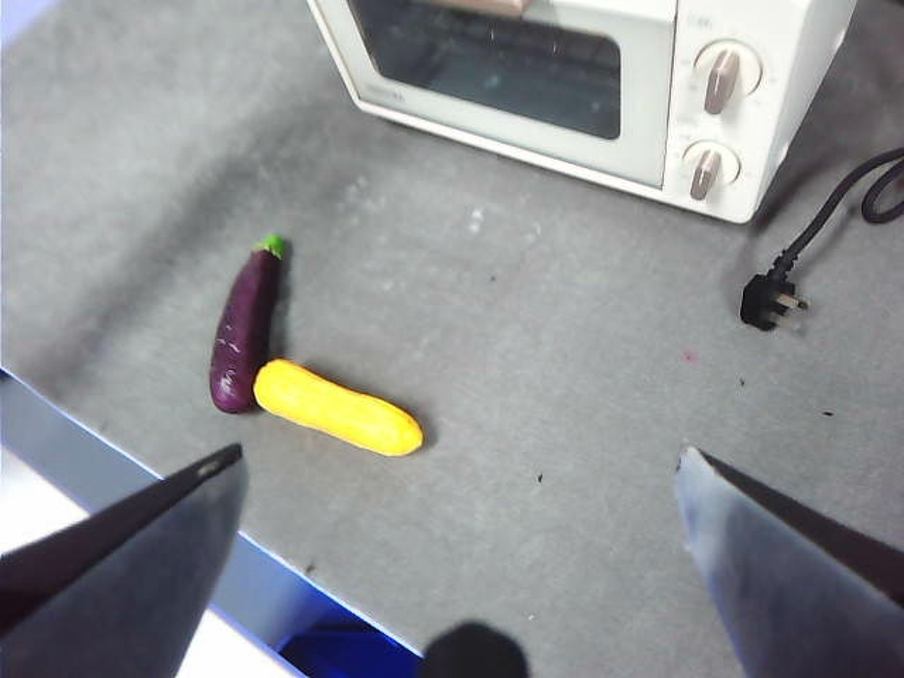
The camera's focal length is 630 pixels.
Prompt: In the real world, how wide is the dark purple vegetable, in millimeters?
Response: ~35 mm

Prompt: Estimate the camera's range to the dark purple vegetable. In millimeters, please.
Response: ~483 mm

